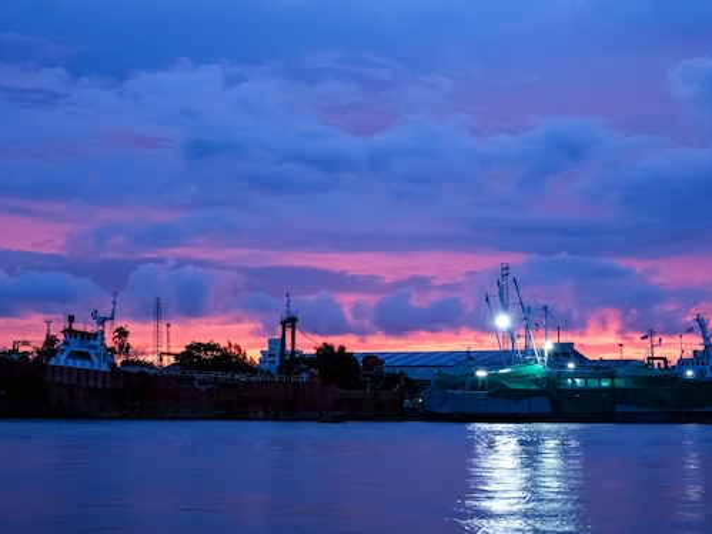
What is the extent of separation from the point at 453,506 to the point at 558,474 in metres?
16.9

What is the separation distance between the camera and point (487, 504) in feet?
139

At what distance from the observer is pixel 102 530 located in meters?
34.1

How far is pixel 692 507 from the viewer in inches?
1672

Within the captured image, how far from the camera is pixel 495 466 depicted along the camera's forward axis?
2511 inches

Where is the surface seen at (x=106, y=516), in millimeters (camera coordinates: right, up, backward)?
(-8488, -8464, -37433)

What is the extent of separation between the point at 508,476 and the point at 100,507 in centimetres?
2362

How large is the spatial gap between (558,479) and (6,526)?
28665 mm

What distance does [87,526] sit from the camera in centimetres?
3484

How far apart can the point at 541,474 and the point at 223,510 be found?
22.3 metres

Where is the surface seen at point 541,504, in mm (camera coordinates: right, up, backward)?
(7057, -9042, -42306)

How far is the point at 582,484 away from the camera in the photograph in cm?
5139

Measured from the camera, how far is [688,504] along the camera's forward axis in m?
43.4

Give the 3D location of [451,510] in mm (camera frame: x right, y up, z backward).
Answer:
(3474, -8847, -40345)

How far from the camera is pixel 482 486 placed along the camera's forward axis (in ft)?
165

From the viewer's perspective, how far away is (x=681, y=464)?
66293mm
